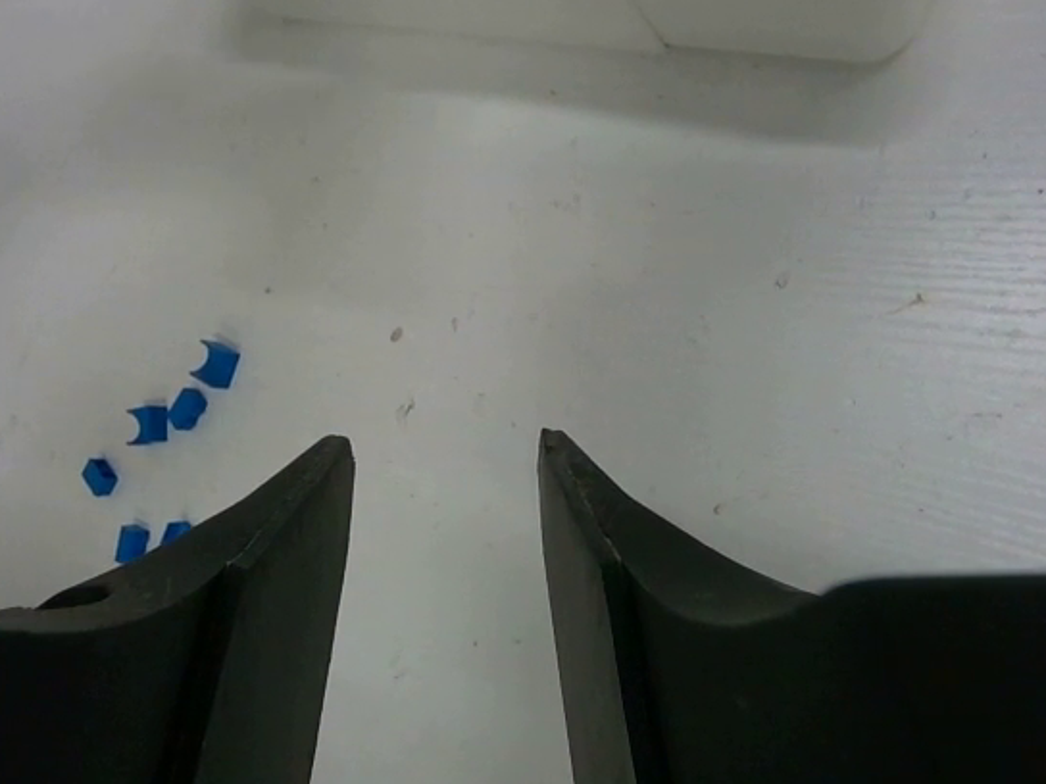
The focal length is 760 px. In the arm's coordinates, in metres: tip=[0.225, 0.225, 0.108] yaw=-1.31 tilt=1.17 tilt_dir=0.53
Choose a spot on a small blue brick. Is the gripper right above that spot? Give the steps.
Small blue brick: pixel (187, 408)
Where the gripper would land: (617, 471)
Error right in the image ≈ -0.185 m
Error up in the image ≈ 0.033 m
Image right, in the arm's axes = (cos(yaw), sin(yaw)) = (cos(-1.31), sin(-1.31)) = (0.258, -0.966)
Image up, in the arm's axes = (-sin(yaw), cos(yaw)) = (0.966, 0.258)
Move = error right × image right + error up × image up = -0.185 × (0.258, -0.966) + 0.033 × (0.966, 0.258) = (-0.016, 0.187) m
New position = tip + move = (0.225, 0.225) + (-0.016, 0.187) = (0.209, 0.412) m
Length of the move = √((-0.016)² + 0.187²) = 0.188 m
Lined up (within 0.02 m)? 0.188 ≥ 0.02, so no
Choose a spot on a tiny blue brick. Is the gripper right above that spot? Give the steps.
Tiny blue brick: pixel (97, 471)
Where the gripper would land: (617, 471)
Error right in the image ≈ -0.246 m
Error up in the image ≈ 0.009 m
Image right, in the arm's axes = (cos(yaw), sin(yaw)) = (cos(-1.31), sin(-1.31)) = (0.258, -0.966)
Image up, in the arm's axes = (-sin(yaw), cos(yaw)) = (0.966, 0.258)
Move = error right × image right + error up × image up = -0.246 × (0.258, -0.966) + 0.009 × (0.966, 0.258) = (-0.055, 0.240) m
New position = tip + move = (0.225, 0.225) + (-0.055, 0.240) = (0.170, 0.465) m
Length of the move = √((-0.055)² + 0.240²) = 0.246 m
Lined up (within 0.02 m)? 0.246 ≥ 0.02, so no
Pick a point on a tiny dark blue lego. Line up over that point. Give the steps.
Tiny dark blue lego: pixel (218, 373)
Where the gripper would land: (617, 471)
Error right in the image ≈ -0.169 m
Error up in the image ≈ 0.046 m
Image right, in the arm's axes = (cos(yaw), sin(yaw)) = (cos(-1.31), sin(-1.31)) = (0.258, -0.966)
Image up, in the arm's axes = (-sin(yaw), cos(yaw)) = (0.966, 0.258)
Move = error right × image right + error up × image up = -0.169 × (0.258, -0.966) + 0.046 × (0.966, 0.258) = (0.001, 0.175) m
New position = tip + move = (0.225, 0.225) + (0.001, 0.175) = (0.226, 0.400) m
Length of the move = √(0.001² + 0.175²) = 0.175 m
Lined up already (within 0.02 m)? 0.175 ≥ 0.02, so no
